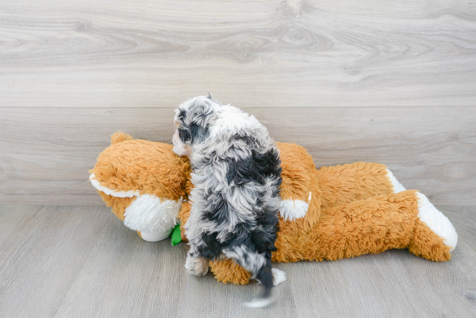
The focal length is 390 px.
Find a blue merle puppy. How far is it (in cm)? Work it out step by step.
Position in the image: (230, 189)
Edge pixels: (209, 94), (254, 305)
Size in the image = sqrt((254 - 209)^2 + (305 - 94)^2) = 216 px
True size: about 33.9 cm
Distance = focal length * true size / size in the image = 390 * 33.9 / 216 = 61.2 cm
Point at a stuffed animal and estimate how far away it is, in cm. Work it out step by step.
Position in the image: (305, 205)
Edge pixels: (90, 179), (454, 228)
Size in the image = sqrt((454 - 90)^2 + (228 - 179)^2) = 367 px
True size: about 66.3 cm
Distance = focal length * true size / size in the image = 390 * 66.3 / 367 = 70.5 cm
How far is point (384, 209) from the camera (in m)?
0.708
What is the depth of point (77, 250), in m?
0.747
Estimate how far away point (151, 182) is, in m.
0.696
